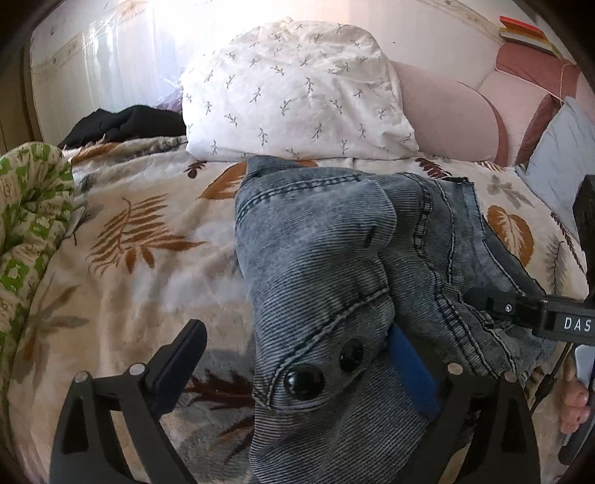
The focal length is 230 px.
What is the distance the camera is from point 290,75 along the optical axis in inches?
9.87

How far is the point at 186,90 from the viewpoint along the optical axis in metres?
0.278

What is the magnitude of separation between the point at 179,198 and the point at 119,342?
187 millimetres

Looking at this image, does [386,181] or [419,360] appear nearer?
[419,360]

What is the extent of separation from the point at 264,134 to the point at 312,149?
2.79 inches

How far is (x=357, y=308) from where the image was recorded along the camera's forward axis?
8.2cm

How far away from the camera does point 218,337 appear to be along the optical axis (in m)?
0.134

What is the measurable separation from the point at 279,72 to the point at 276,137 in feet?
0.356

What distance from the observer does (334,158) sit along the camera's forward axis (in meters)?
0.316

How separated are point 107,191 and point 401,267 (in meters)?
0.406

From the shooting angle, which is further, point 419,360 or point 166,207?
point 166,207

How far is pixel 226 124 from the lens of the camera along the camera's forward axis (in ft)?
0.914

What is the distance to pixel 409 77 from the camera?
32.7 cm

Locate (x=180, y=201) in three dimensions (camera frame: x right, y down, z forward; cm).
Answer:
(-13.4, -6.5, 24.3)

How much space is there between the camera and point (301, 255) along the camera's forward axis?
0.085 metres

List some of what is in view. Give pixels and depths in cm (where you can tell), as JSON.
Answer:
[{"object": "pink headboard", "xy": [449, 115], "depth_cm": 34.9}, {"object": "leaf-patterned blanket", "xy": [142, 237], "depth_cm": 19.5}, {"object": "green-and-white quilt", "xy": [25, 223]}, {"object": "black garment", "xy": [122, 123], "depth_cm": 29.9}]

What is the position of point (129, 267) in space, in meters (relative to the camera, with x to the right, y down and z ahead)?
(-0.139, 0.010, 0.158)

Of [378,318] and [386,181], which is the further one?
[386,181]
